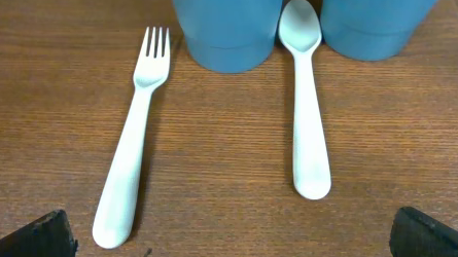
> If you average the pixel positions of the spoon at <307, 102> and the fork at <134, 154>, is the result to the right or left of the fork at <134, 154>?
right
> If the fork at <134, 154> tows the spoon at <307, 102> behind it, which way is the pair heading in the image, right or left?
left
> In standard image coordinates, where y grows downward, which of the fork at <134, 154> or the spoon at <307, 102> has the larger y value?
the fork
